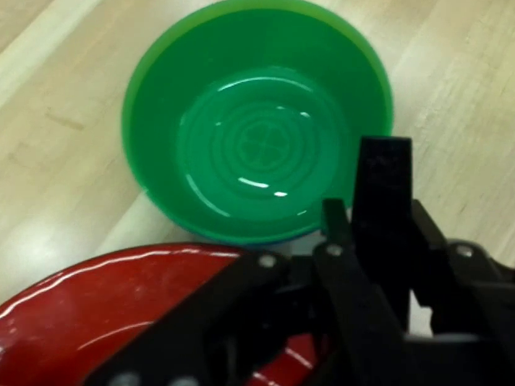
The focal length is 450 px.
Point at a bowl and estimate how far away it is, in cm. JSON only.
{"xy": [268, 137], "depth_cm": 24.8}
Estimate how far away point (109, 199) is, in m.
0.252
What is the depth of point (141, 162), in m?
0.207
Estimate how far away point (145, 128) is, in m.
0.221
